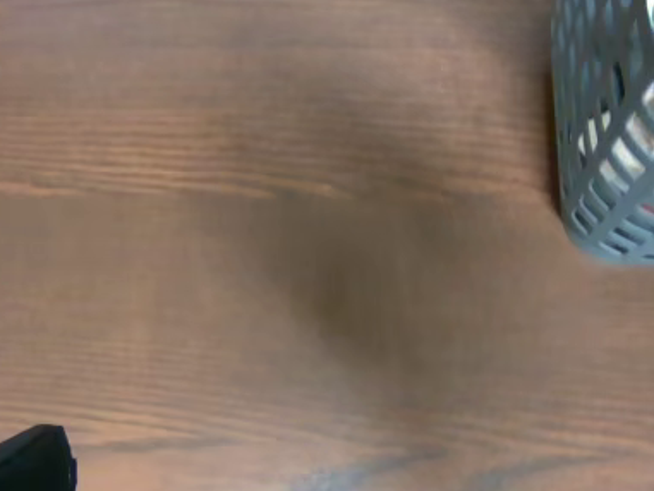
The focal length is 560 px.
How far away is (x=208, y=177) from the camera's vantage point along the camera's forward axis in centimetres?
44.6

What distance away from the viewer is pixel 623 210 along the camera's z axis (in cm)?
30.2

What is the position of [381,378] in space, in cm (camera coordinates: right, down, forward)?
(3.8, 9.1, 38.0)

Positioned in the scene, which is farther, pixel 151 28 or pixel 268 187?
pixel 151 28

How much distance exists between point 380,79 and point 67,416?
35.1cm

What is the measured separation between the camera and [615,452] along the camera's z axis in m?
0.352

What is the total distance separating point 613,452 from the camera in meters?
0.352

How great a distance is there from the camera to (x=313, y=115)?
0.459m

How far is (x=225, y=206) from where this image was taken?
0.435 m

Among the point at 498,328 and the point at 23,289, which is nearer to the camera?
the point at 498,328

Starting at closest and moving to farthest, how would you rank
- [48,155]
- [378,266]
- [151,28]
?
[378,266] < [48,155] < [151,28]

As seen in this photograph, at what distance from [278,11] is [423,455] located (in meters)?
0.388

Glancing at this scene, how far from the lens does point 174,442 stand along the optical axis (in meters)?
0.375

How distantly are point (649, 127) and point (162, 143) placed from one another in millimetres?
353

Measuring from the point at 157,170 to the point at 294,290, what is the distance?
0.500 ft

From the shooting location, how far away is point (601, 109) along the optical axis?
0.289 metres

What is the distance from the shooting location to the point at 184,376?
39.0 cm

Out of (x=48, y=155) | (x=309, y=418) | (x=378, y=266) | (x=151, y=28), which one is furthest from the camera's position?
(x=151, y=28)

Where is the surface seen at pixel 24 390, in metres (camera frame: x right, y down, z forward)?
(-0.215, 0.103, 0.395)

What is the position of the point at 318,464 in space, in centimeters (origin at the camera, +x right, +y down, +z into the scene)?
(-0.6, 14.4, 36.3)

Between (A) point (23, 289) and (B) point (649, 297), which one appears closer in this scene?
(B) point (649, 297)

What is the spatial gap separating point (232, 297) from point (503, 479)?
0.222 m

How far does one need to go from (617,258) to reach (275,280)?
0.243 meters
